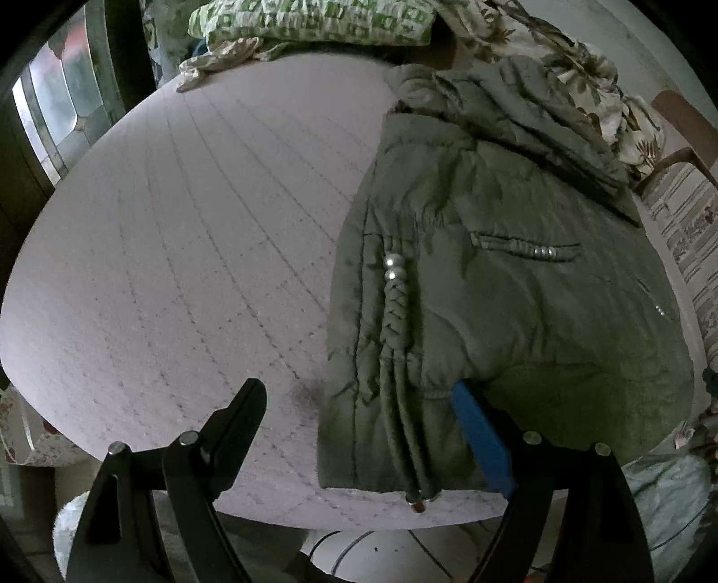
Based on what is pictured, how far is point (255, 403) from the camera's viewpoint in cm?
9.7

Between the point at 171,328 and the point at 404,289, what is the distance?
0.436 feet

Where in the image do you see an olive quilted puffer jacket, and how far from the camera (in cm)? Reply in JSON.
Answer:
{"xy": [502, 287], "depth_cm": 13.6}

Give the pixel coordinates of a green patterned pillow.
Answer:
[313,19]

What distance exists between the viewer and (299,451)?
0.404 feet

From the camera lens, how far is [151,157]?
0.210 m

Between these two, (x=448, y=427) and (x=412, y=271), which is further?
(x=412, y=271)

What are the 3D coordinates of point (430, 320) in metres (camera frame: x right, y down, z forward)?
(0.033, 0.006, 0.124)

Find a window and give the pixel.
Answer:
(59,98)

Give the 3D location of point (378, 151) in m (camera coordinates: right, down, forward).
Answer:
(0.017, -0.123, 0.194)

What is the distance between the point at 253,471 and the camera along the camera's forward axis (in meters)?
0.116

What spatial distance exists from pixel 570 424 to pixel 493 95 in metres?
0.336

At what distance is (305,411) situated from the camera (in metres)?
0.130

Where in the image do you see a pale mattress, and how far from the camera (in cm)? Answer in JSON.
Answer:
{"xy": [202, 250], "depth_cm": 15.8}

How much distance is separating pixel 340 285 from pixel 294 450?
0.087m

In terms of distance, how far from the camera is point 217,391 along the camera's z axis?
0.126 meters

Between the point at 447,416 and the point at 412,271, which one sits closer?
the point at 447,416

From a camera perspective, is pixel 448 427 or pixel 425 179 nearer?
pixel 448 427

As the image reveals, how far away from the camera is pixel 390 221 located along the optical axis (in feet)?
0.501

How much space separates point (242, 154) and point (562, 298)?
286mm

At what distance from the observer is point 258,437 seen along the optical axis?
123 millimetres
